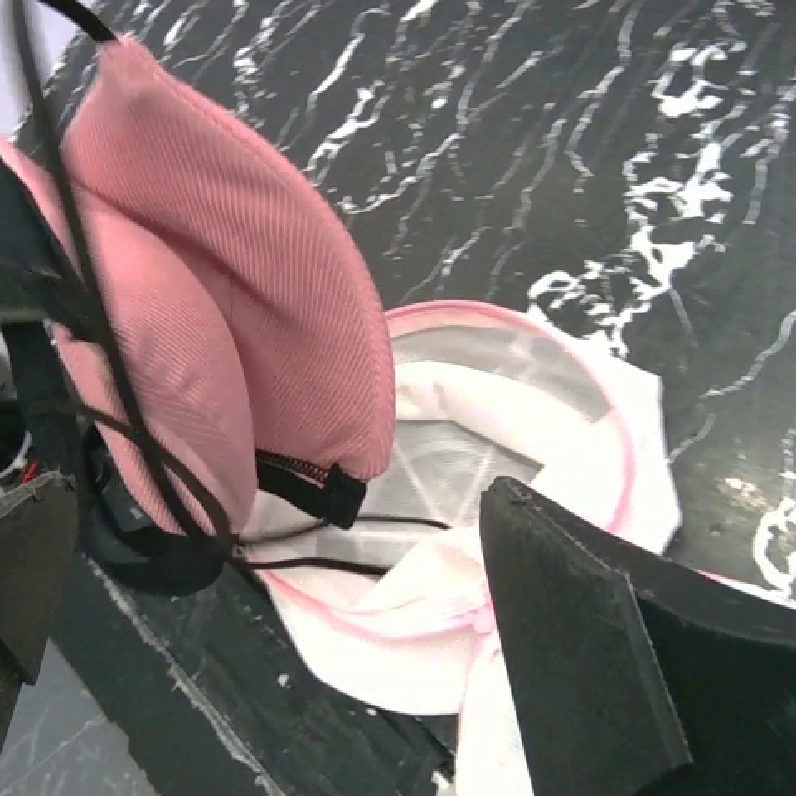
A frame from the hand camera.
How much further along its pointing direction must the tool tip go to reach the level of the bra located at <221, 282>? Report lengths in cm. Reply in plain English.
In the gripper's forward direction, the gap from the tips to the bra located at <221, 282> measures 7.2cm.
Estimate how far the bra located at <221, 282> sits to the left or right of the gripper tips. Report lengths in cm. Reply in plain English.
The left/right gap between the gripper fingers and the bra located at <221, 282> measures 1.6cm to the left.
